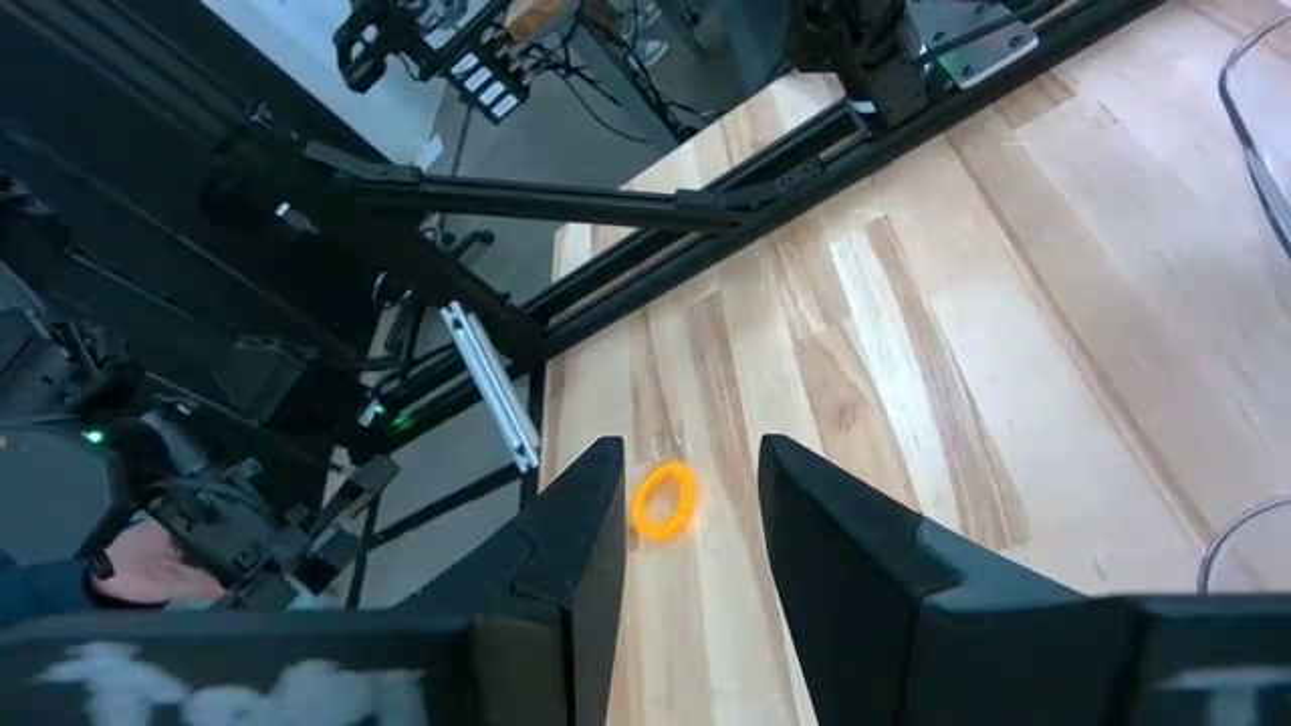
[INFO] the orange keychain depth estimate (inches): 17.2
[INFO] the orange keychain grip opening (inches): 2.2
